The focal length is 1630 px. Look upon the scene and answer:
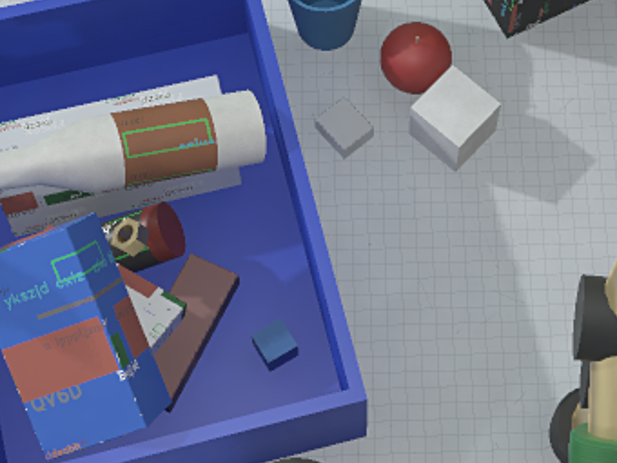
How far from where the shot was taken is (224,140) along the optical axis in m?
1.303

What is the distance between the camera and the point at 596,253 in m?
1.411

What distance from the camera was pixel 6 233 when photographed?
143.1 centimetres

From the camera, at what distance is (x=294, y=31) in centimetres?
149.5

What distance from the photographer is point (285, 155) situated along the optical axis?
1.356m

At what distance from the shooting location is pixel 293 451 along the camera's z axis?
4.406 ft
